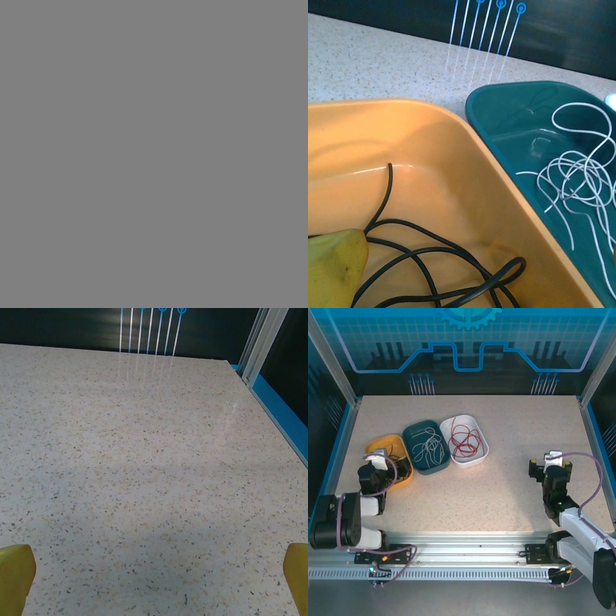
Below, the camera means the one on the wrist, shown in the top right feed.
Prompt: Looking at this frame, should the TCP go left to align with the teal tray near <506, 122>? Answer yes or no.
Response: No

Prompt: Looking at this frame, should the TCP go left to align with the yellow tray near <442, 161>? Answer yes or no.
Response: Yes

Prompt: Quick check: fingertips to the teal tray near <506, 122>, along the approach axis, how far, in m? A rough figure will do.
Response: 0.19 meters

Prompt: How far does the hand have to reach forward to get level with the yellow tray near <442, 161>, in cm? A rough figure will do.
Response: 12 centimeters

